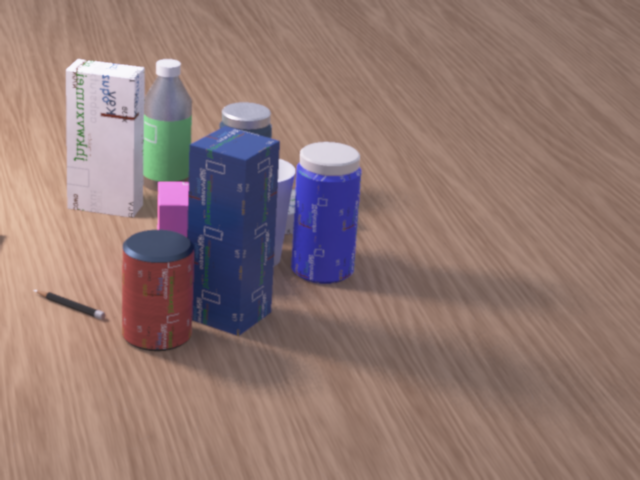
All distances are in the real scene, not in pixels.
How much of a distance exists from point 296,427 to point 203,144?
314 mm

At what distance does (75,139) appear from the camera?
192.8 centimetres

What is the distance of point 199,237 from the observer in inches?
66.10

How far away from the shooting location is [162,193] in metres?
1.788

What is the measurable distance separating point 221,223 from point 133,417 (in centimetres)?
23.5

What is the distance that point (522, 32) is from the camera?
2.737 m

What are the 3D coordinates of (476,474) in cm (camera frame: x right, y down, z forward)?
(14.7, 22.0, 148.7)

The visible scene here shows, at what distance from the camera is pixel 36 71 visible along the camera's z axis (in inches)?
95.05

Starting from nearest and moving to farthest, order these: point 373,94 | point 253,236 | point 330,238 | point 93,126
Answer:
point 253,236 < point 330,238 < point 93,126 < point 373,94

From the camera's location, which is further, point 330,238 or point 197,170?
point 330,238

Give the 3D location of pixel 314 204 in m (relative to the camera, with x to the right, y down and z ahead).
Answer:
(-0.006, -0.040, 1.779)

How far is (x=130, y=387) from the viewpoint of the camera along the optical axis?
5.224ft

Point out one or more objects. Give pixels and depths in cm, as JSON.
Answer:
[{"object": "pencil", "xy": [72, 304], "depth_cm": 173.0}]

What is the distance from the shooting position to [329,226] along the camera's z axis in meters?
1.787

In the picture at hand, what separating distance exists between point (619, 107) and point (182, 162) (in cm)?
75.5

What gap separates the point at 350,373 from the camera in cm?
164.3

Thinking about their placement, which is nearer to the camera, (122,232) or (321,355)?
(321,355)

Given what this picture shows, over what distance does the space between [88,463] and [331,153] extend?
0.497 meters
